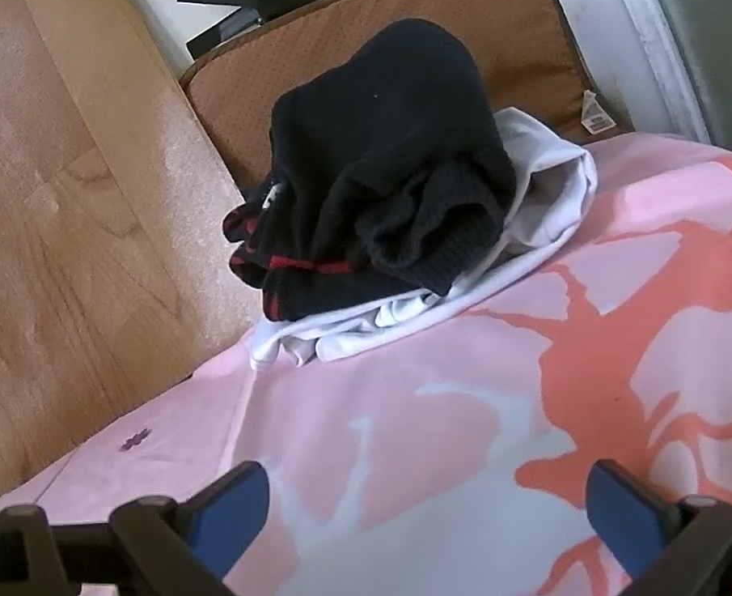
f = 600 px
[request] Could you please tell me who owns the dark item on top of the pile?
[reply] I'm sorry, but I can't tell who owns it from the photo.
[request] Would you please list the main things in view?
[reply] Folded black and white fabric items, brown cushion, pink patterned fabric, wooden surface, gripper fingers.
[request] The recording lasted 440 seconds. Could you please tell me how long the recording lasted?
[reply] The recording lasted 440 seconds.
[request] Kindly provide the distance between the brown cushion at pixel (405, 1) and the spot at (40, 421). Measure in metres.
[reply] about 0.456 m
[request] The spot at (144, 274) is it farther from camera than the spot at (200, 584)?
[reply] yes
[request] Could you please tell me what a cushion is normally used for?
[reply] Sitting or leaning on comfortably.
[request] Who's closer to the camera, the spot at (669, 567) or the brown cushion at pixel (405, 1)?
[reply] the spot at (669, 567)
